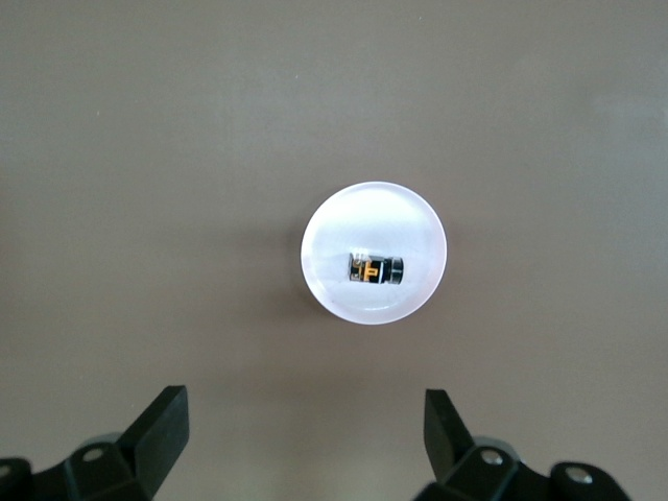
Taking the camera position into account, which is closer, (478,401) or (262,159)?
(262,159)

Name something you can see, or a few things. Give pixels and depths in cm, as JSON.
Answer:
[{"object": "plate", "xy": [370, 221], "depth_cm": 51.3}]

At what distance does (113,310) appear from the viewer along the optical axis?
52.8 cm

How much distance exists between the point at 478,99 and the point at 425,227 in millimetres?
169

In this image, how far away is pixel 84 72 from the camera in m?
0.468

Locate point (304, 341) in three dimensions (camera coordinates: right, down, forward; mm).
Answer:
(-44, 122, 550)

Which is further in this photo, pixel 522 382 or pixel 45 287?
pixel 522 382

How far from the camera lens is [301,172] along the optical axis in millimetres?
503

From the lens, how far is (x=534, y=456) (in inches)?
23.72

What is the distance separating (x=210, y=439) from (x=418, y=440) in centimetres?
30.0

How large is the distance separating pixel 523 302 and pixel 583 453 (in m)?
0.269

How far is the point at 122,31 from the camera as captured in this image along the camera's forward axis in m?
0.461

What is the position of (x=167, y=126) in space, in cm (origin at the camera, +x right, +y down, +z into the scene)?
(-20.4, -15.1, 48.4)

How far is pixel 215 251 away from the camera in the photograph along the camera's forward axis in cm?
51.8

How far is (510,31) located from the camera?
1.576 feet

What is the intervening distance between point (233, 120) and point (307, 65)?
110mm

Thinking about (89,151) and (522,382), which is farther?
(522,382)

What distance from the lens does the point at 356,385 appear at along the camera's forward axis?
567 mm
